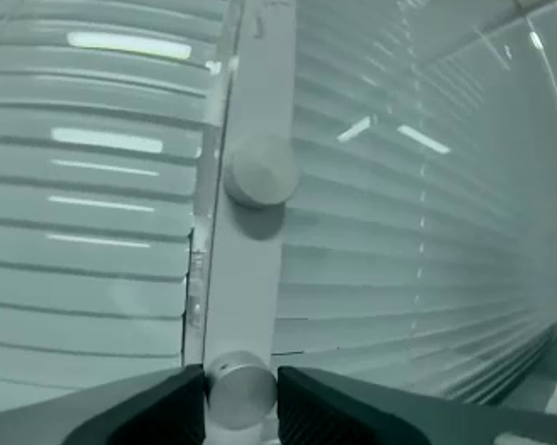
> is point x=342, y=313 closer than 29 cm to the camera
yes
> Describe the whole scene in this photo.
A gripper with two dark fingers reaches in from the bottom edge, around a pale round object in front of a light vertical strip. Another round, knob-like piece sits higher on the strip. Horizontal blinds and bright light reflections appear on both sides, and everything has a greenish tint.
> Please tell me the depth of point x=319, y=43 as seen from the camera. Report lengths in centimeters. Round it.
18 cm
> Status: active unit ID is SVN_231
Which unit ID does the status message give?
SVN_231
> Give the depth of the small round knob at x=241, y=391 relative to the camera. Report lengths in centimeters. Round it.
9 cm
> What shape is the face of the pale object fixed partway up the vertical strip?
It is round, like a disc.
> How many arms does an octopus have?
An octopus has eight arms.
> Determine whether point x=204, y=22 or point x=122, y=307 is closer to the camera.
point x=122, y=307
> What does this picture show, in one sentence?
It shows a gripper's dark fingers at a round knob-like piece on a pale vertical strip, with glossy panels and horizontal blinds on either side.
